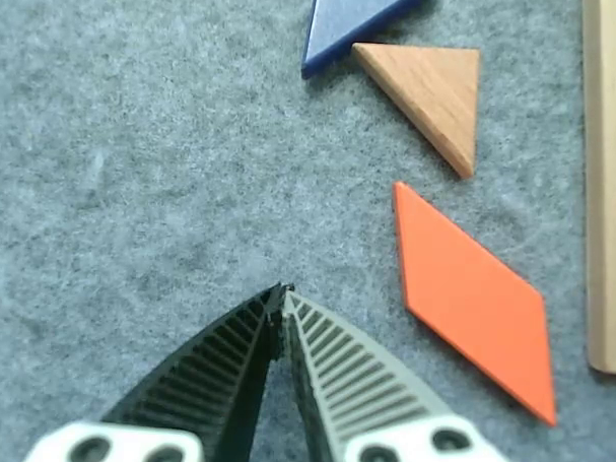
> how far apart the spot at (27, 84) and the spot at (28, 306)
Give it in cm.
6.6 centimetres.
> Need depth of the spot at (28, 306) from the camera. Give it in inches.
5.3 inches.
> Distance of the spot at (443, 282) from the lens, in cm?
12.1 centimetres.
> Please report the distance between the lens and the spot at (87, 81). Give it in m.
0.137 metres.
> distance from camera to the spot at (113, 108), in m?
0.137 metres.
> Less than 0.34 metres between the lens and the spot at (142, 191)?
Yes.
